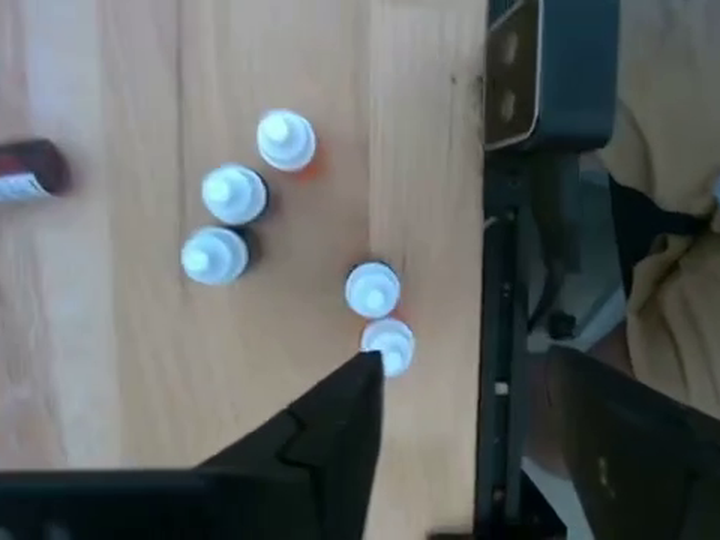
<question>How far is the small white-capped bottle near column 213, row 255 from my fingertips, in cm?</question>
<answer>8.0 cm</answer>
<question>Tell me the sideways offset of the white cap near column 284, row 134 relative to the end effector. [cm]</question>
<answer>Left by 4.8 cm</answer>
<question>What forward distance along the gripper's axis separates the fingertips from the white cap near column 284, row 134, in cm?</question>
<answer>4.8 cm</answer>
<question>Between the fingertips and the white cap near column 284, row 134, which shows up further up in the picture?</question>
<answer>The white cap near column 284, row 134</answer>
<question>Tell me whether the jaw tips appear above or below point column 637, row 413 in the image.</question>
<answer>Above</answer>
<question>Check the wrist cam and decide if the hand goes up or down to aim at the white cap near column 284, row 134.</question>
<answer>Up</answer>
